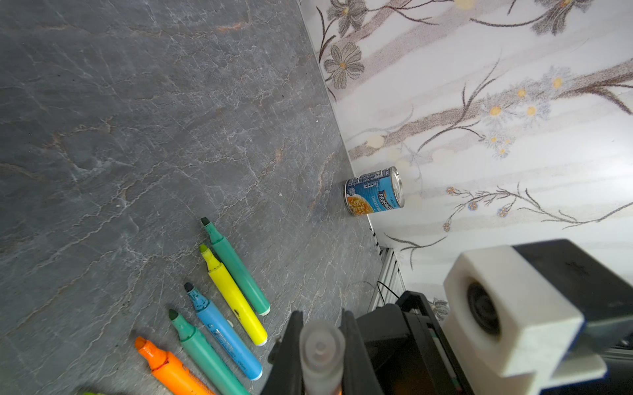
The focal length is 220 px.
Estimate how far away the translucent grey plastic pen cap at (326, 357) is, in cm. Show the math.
Real span ≈ 1.3 cm
Edges: (300, 357), (344, 357)
Span in the image = 344 - 300 = 44 px
Depth = focal length × real span / span in the image = 220 × 1.3 / 44 = 6.5 cm
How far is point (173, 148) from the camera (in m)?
0.212
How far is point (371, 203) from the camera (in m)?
0.463
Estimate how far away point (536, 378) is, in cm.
7.6
